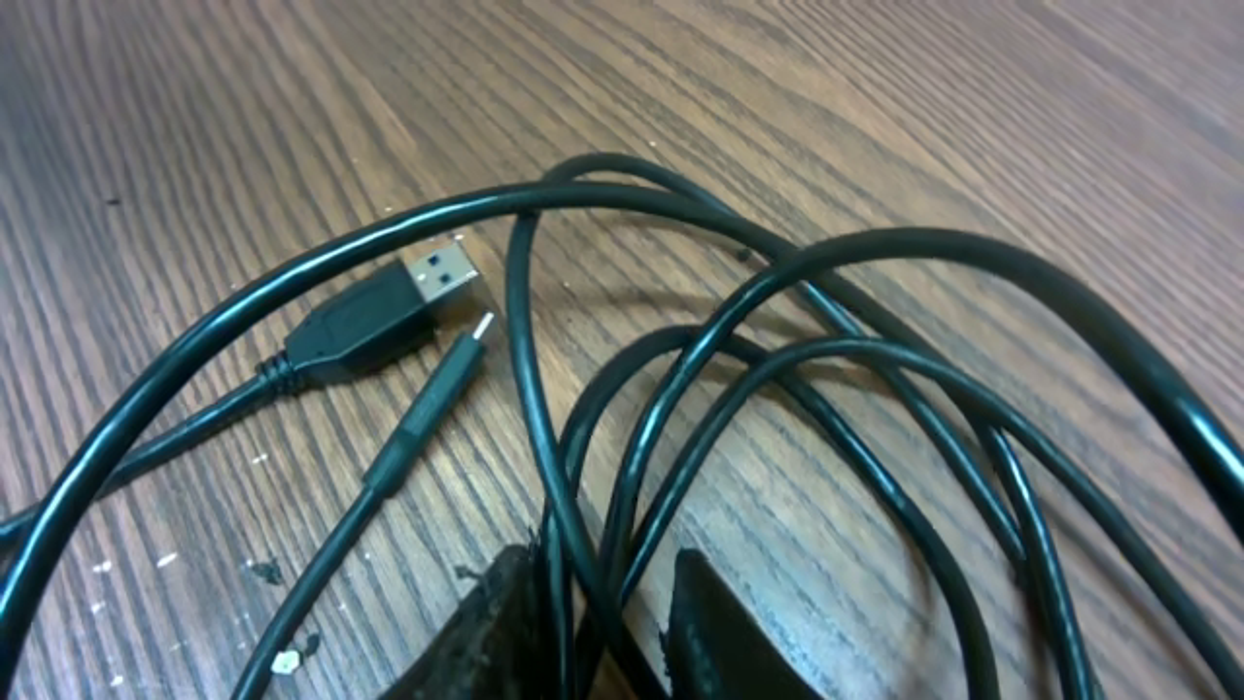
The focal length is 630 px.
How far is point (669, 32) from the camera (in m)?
0.19
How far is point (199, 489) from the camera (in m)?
0.12
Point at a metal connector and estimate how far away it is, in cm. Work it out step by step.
Location: (442, 273)
Endpoints: (417, 287), (469, 261)
Span in the image = sqrt((469 - 417)**2 + (287 - 261)**2) = 58 px
True span ~ 1.2 cm
Distance = focal length * true span / span in the image = 630 * 1.2 / 58 = 13.0 cm
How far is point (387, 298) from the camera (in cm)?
12.8
